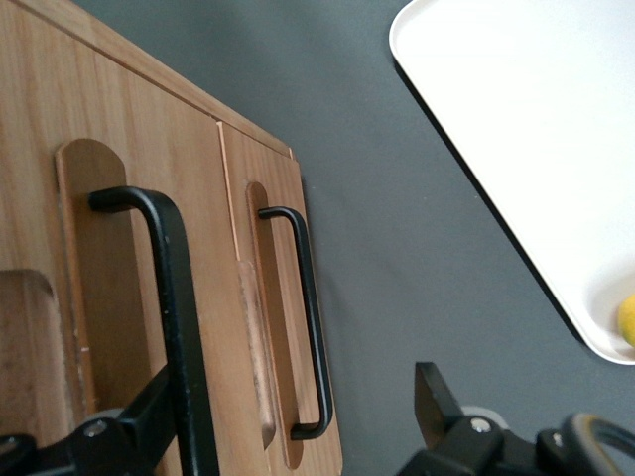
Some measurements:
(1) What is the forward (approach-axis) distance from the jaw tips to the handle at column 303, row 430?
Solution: About 10.8 cm along the axis.
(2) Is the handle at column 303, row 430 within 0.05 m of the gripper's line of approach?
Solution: No.
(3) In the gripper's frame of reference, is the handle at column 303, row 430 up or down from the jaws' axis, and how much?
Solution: The gripper should go 10.0 cm down.
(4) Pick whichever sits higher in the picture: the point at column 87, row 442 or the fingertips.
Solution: The fingertips are higher in the picture.
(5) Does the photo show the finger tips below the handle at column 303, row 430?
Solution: No.
